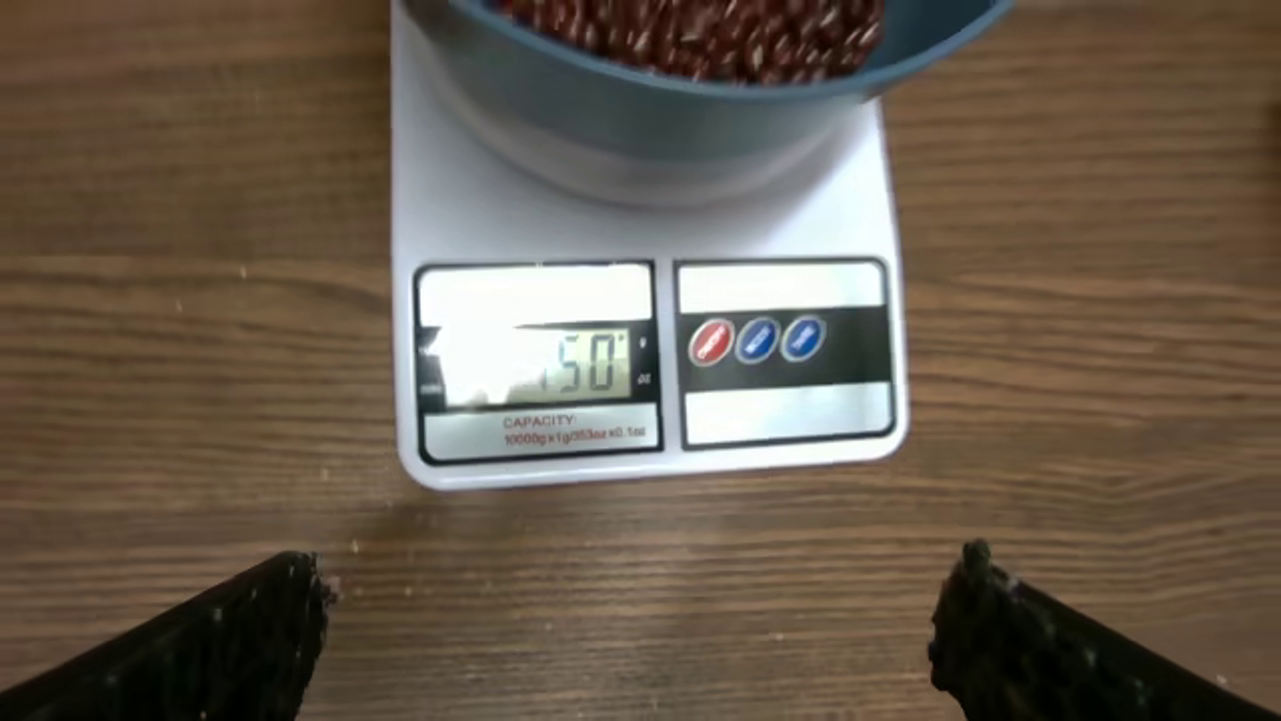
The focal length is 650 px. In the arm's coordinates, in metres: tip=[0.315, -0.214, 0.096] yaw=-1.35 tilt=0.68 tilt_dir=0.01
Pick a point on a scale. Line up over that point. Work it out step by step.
Scale: pixel (851, 201)
Where the gripper would land: (580, 543)
Gap right in the picture ≈ 0.079 m
Gap up in the picture ≈ 0.106 m
Picture right, in the arm's axes = (cos(yaw), sin(yaw)) = (cos(-1.35), sin(-1.35)) = (0.219, -0.976)
Picture up, in the arm's axes = (-sin(yaw), cos(yaw)) = (0.976, 0.219)
Move = gap right × picture right + gap up × picture up = 0.079 × (0.219, -0.976) + 0.106 × (0.976, 0.219) = (0.121, -0.054) m
Goal = tip + move = (0.315, -0.214) + (0.121, -0.054) = (0.436, -0.268) m
Length of the move = √(0.121² + (-0.054)²) = 0.133 m
Lined up before the move (within 0.02 m)? 0.133 ≥ 0.02, so no
